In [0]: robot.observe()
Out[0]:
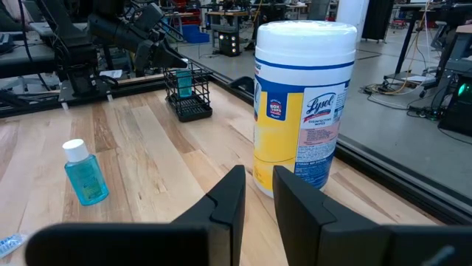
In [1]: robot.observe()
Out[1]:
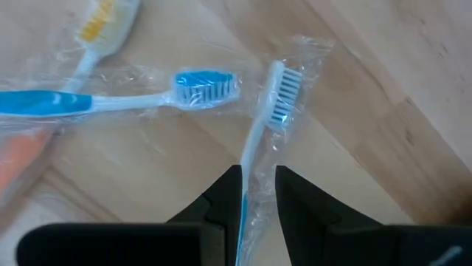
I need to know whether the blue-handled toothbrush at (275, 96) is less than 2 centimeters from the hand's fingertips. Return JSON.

{"value": false}

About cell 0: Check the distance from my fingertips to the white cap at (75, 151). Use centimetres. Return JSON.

{"value_cm": 26.7}

